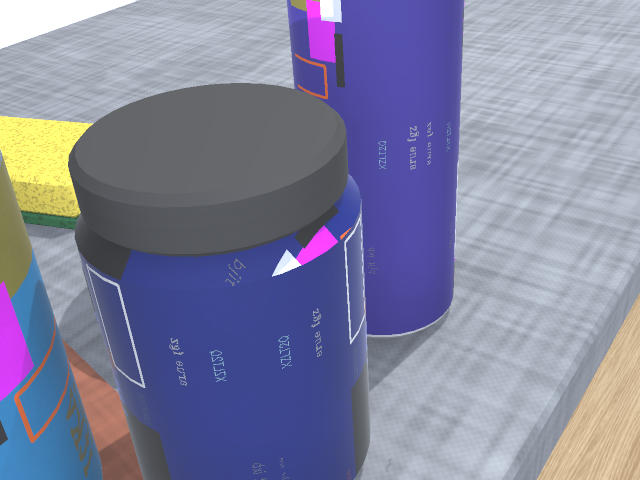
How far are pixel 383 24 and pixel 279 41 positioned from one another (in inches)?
14.81

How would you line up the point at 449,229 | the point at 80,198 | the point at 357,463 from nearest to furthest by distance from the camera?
the point at 80,198, the point at 357,463, the point at 449,229

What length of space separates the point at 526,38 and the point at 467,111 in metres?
0.14

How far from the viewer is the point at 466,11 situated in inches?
23.64

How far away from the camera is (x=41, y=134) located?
15.02 inches

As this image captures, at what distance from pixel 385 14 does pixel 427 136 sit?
0.04m

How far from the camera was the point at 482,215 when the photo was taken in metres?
0.34

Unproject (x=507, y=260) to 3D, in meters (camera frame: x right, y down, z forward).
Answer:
(0.076, 0.008, 0.305)

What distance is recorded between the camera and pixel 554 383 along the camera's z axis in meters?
0.24

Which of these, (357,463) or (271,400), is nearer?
(271,400)

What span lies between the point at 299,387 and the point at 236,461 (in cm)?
2.5

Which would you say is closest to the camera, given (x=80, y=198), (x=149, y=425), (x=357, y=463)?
(x=80, y=198)

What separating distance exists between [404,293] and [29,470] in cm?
12.9

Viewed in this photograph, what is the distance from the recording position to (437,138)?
0.23 m

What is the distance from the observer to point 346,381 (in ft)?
0.62

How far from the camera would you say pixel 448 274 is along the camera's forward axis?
0.868 ft

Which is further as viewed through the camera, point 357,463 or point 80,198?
point 357,463

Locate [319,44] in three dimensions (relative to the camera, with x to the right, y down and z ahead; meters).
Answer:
(0.000, -0.056, 0.214)

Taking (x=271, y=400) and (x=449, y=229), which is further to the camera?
(x=449, y=229)

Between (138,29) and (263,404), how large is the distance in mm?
510

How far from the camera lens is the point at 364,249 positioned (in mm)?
245

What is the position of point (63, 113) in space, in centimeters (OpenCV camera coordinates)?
(-16.1, -7.9, 47.2)

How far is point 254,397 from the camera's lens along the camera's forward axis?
0.17m
